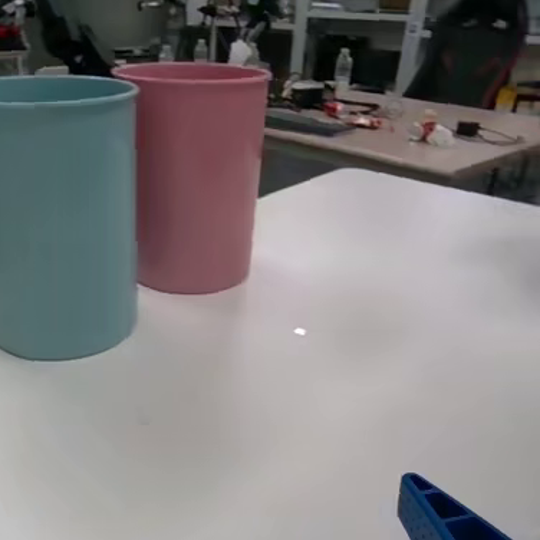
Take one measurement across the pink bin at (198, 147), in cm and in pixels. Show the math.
True size ≈ 26.7 cm
Opposite edges: (191, 63), (191, 293)
Apparent size = 293 − 63 = 230 px
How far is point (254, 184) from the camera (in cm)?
61.7
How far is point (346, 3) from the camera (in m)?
6.566
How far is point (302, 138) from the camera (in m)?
1.792
